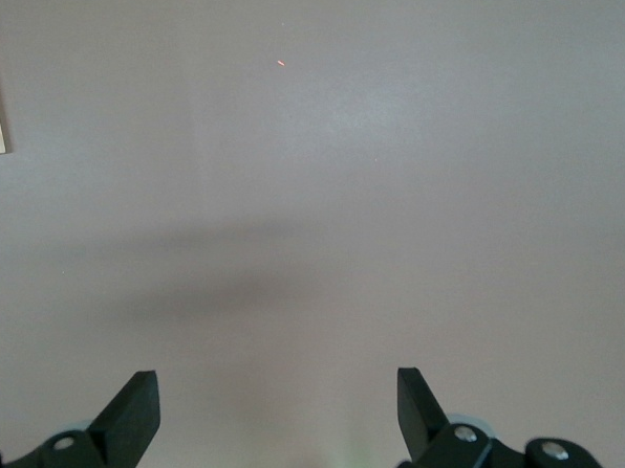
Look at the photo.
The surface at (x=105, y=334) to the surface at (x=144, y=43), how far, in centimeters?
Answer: 44.6 cm
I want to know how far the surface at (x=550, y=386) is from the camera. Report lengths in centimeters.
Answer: 67.9 cm
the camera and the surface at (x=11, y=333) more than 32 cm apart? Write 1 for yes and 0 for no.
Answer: 1
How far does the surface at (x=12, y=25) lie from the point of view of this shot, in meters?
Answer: 0.551 m
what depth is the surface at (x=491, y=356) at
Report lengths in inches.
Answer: 26.2 in
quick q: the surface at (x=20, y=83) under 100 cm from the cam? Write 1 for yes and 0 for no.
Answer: 1
